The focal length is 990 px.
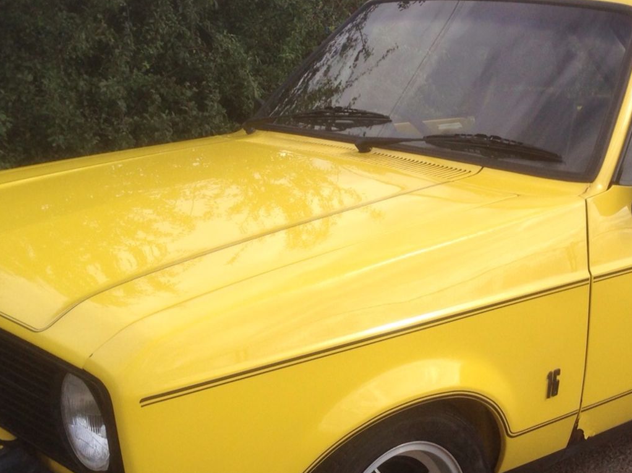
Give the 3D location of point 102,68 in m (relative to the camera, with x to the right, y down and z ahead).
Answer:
(-1.30, -1.04, 6.25)

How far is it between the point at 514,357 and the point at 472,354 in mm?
158

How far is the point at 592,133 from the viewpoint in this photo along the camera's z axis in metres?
2.79

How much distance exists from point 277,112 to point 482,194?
4.10 ft

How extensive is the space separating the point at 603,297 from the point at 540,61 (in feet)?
2.64

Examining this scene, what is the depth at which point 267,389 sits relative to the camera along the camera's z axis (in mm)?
2072

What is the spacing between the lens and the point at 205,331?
2029 millimetres

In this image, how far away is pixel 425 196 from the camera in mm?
2690

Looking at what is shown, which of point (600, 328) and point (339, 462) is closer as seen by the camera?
point (339, 462)

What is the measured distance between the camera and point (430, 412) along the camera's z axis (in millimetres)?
2391

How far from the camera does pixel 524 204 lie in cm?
262

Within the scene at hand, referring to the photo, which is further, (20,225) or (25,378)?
(20,225)

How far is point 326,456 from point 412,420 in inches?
10.3

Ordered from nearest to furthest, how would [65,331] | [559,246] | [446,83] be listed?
[65,331] < [559,246] < [446,83]

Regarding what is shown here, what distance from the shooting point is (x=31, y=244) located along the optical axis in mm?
2514

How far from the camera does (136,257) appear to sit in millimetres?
2348

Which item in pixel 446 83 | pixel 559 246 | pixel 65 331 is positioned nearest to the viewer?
pixel 65 331

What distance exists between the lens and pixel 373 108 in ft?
10.9

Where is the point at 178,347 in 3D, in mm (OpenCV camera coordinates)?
(-269, 220, 1988)

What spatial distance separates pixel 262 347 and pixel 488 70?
1433 millimetres

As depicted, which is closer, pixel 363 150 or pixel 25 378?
pixel 25 378

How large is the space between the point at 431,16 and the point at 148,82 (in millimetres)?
3205

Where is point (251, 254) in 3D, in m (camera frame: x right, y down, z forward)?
(-0.15, 0.04, 2.33)
